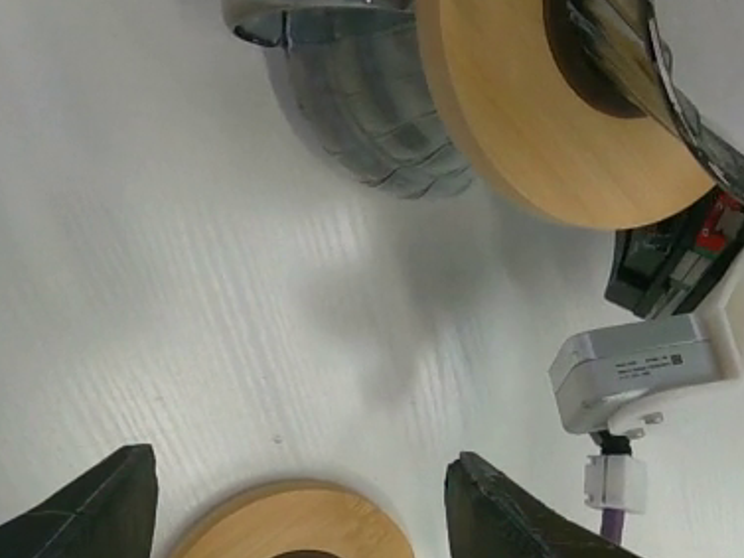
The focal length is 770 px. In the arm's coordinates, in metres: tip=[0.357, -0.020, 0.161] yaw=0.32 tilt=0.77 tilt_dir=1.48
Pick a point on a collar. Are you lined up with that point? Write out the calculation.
Collar: at (520, 97)
Where the gripper would land if lowered vertically: (161, 362)
Error right in the picture ≈ 0.073 m
Error up in the picture ≈ 0.078 m
Picture right, in the arm's axes = (cos(yaw), sin(yaw)) = (cos(0.32), sin(0.32)) = (0.949, 0.315)
Picture up, in the arm's axes = (-sin(yaw), cos(yaw)) = (-0.315, 0.949)
Move = error right × picture right + error up × picture up = 0.073 × (0.949, 0.315) + 0.078 × (-0.315, 0.949) = (0.045, 0.097) m
New position = tip + move = (0.357, -0.020) + (0.045, 0.097) = (0.402, 0.077) m
Distance to move = √(0.045² + 0.097²) = 0.107 m
Lined up (within 0.02 m)? 0.107 ≥ 0.02, so no
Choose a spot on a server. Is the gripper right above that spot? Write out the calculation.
Server: at (342, 58)
Where the gripper would land if lowered vertically: (161, 362)
Error right in the picture ≈ 0.054 m
Error up in the picture ≈ 0.100 m
Picture right, in the arm's axes = (cos(yaw), sin(yaw)) = (cos(0.32), sin(0.32)) = (0.949, 0.315)
Picture up, in the arm's axes = (-sin(yaw), cos(yaw)) = (-0.315, 0.949)
Move = error right × picture right + error up × picture up = 0.054 × (0.949, 0.315) + 0.100 × (-0.315, 0.949) = (0.020, 0.112) m
New position = tip + move = (0.357, -0.020) + (0.020, 0.112) = (0.377, 0.092) m
Distance to move = √(0.020² + 0.112²) = 0.114 m
Lined up (within 0.02 m)? 0.114 ≥ 0.02, so no
